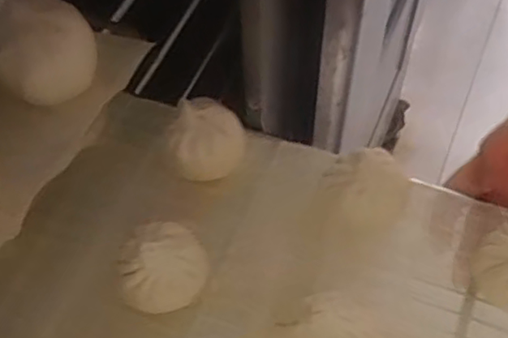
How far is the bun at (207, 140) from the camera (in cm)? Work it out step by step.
Edge pixels: (205, 98), (205, 183)
Physical size ≈ 5.5 cm
Apparent size = 183 − 98 = 85 px
Focal length ≈ 630 px
Depth = focal length × physical size ÷ apparent size = 630 × 5.5 ÷ 85 = 40.8 cm
